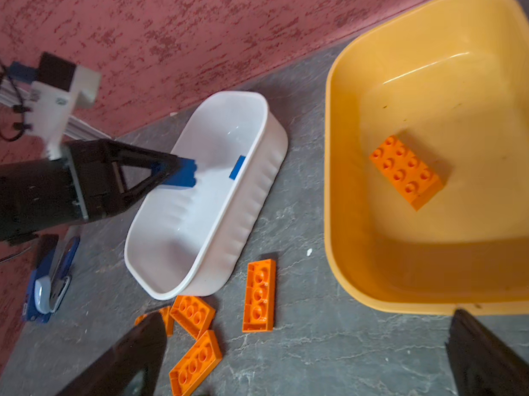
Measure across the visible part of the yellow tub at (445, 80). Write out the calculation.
Actual span: about 24.7 cm
Edges: (380, 25), (507, 313)
Span in the image = sqrt((507 - 380)^2 + (313 - 25)^2) = 315 px
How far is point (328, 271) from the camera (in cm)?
28.1
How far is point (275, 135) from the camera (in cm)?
35.1
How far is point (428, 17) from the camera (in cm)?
27.1
